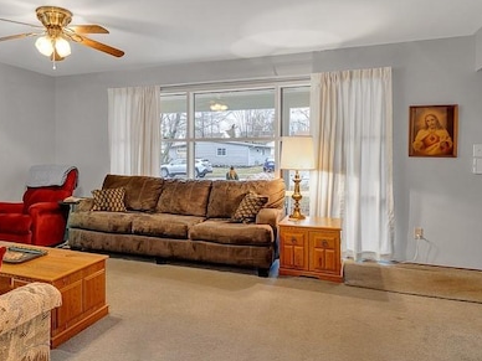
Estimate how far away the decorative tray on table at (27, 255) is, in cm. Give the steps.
Edges: (5, 248), (45, 254)
Physical size ≈ 30.6 cm
Apparent size = sqrt((45 - 5)^2 + (254 - 248)^2) = 40 px
Focal length ≈ 390 px
Distance = focal length * physical size / apparent size = 390 * 30.6 / 40 = 298.4 cm
